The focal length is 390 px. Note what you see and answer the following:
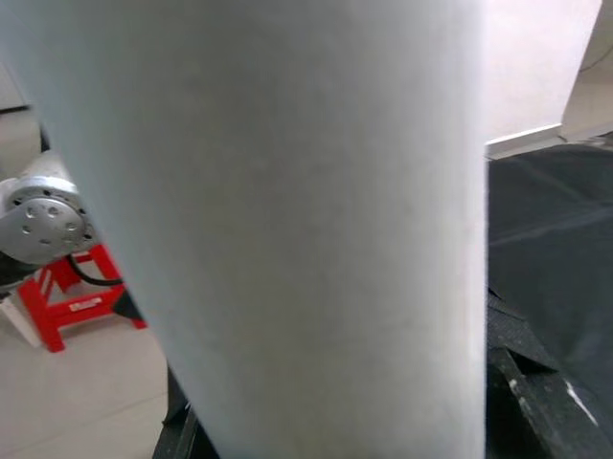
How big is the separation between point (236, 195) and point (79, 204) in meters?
0.240

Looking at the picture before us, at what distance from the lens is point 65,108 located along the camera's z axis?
0.043 metres

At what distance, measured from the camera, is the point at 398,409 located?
59 millimetres

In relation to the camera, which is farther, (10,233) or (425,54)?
(10,233)

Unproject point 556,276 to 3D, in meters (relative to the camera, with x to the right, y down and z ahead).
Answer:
(0.207, 0.045, 0.322)

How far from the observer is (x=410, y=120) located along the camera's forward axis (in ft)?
0.147

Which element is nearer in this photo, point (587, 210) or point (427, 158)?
point (427, 158)

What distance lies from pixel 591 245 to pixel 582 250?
0.013 meters

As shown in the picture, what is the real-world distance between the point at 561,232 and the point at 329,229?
16.02 inches

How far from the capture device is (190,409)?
67 mm

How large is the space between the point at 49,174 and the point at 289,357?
0.244 m

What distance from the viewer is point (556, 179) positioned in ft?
1.520

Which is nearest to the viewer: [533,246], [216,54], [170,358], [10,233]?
[216,54]

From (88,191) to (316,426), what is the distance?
4.7 cm

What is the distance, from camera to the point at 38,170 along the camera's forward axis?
9.43 inches

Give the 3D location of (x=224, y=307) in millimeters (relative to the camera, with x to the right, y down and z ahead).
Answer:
(-11, 11, 51)

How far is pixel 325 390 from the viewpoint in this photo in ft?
0.185

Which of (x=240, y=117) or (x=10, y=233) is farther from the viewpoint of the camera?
(x=10, y=233)

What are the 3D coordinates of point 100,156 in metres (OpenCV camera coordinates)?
(-0.024, -0.008, 0.045)

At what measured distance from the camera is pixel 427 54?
1.69 inches

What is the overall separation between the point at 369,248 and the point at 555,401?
4.1 cm

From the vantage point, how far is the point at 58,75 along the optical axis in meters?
0.041

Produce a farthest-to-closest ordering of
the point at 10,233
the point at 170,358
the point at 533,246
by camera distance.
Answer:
the point at 533,246 → the point at 10,233 → the point at 170,358
